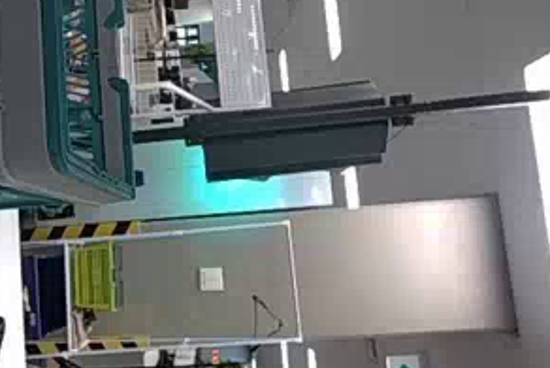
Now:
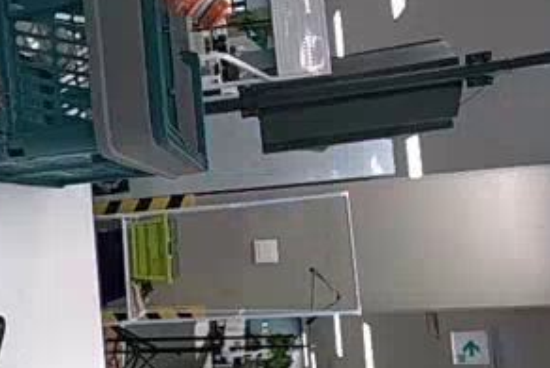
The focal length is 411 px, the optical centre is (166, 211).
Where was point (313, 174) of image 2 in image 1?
[256, 203]
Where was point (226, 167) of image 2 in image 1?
[173, 194]
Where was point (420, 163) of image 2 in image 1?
[357, 194]
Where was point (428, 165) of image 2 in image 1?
[365, 196]
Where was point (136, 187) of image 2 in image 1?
[82, 213]
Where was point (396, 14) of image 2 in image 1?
[334, 55]
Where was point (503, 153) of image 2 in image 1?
[428, 187]
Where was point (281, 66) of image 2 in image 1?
[224, 98]
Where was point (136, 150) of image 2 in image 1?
[34, 176]
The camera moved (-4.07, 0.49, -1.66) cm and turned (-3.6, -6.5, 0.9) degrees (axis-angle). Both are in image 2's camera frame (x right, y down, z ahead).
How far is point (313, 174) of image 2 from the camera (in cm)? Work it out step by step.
Match in image 1: (256, 203)
Lens distortion: small
Corrected for the turn = (256, 203) rotated by (3.6, 6.5, -0.9) degrees = (306, 175)
Parallax in x = 306 - 313 = -7 px, too small to triangulate
Depth ~ 225.7 cm
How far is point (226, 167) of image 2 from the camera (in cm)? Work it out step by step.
Match in image 1: (173, 194)
Lens distortion: small
Corrected for the turn = (173, 194) rotated by (3.6, 6.5, -0.9) degrees = (220, 167)
Parallax in x = 220 - 226 = -6 px, too small to triangulate
Depth ~ 234.2 cm
